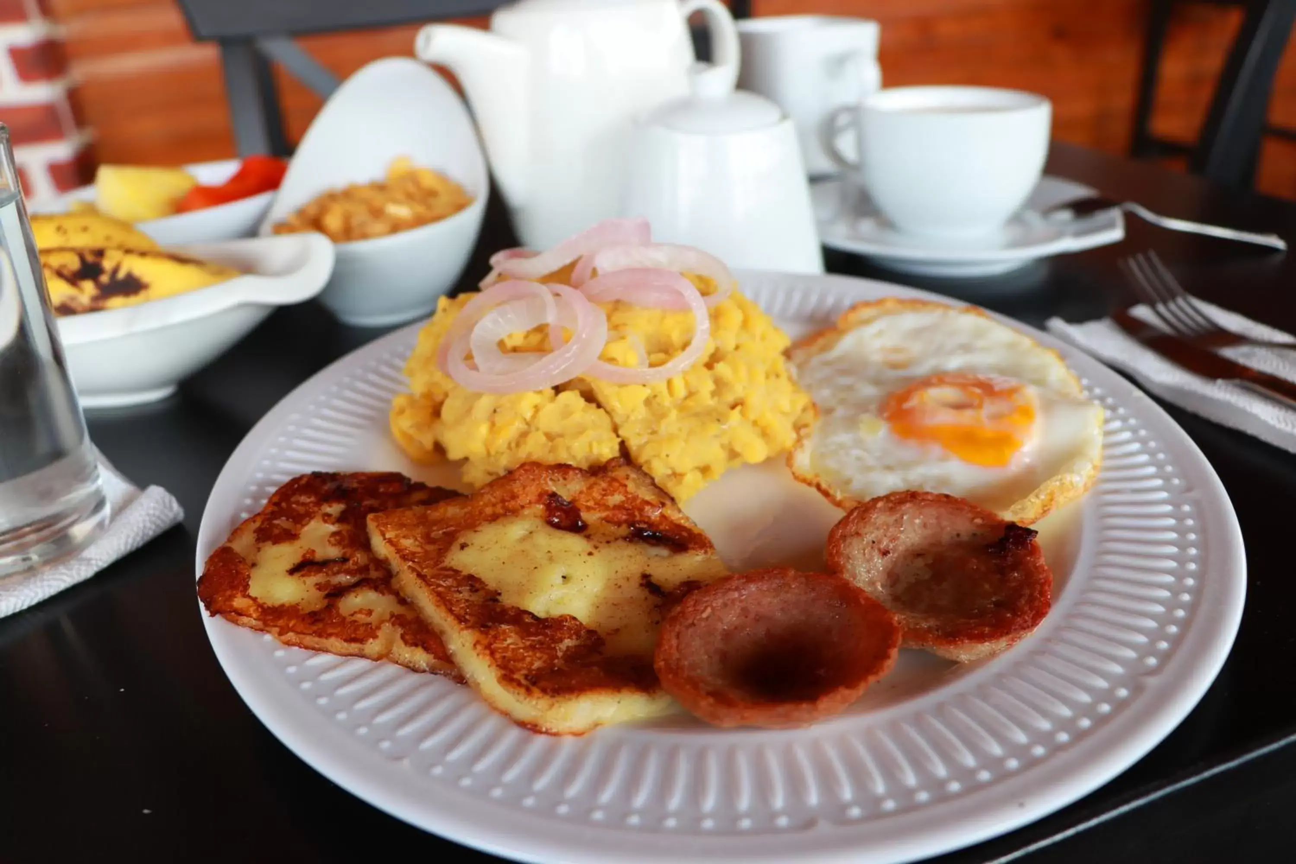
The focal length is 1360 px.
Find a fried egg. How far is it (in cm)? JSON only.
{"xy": [944, 412], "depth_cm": 41.6}
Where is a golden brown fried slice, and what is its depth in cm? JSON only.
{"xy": [551, 587], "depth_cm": 33.5}
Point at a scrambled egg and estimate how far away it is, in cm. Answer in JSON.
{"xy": [616, 416], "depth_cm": 40.5}
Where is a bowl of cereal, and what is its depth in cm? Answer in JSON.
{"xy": [389, 192], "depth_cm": 53.7}
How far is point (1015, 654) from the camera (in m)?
0.326
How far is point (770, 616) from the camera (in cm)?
32.8
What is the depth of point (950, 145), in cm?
52.2
